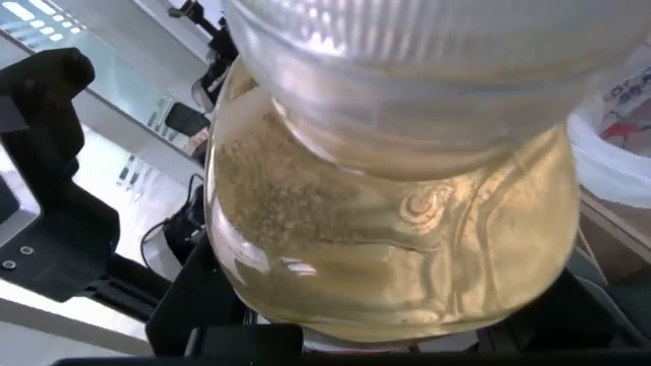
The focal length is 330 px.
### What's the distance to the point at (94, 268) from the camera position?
0.299m

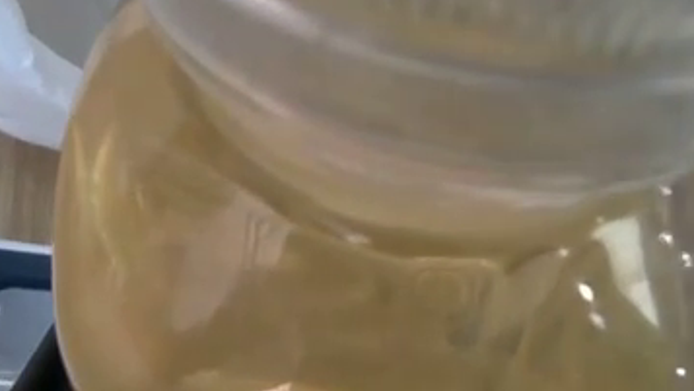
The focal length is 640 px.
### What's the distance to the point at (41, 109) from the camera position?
0.191m

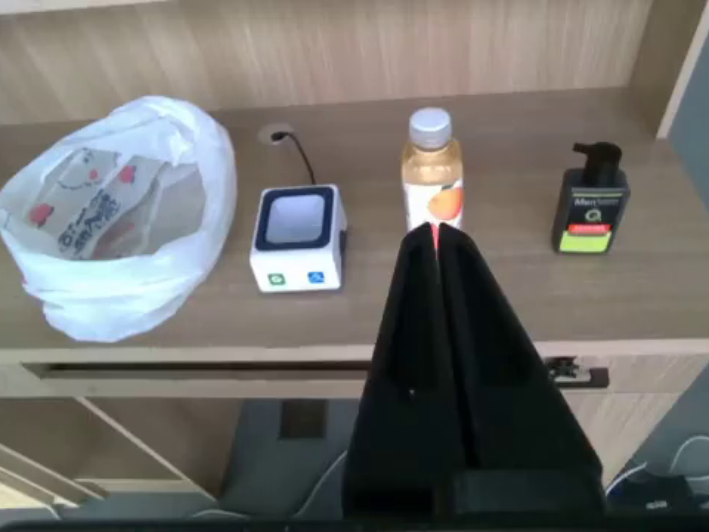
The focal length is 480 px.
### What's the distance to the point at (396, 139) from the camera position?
0.722m

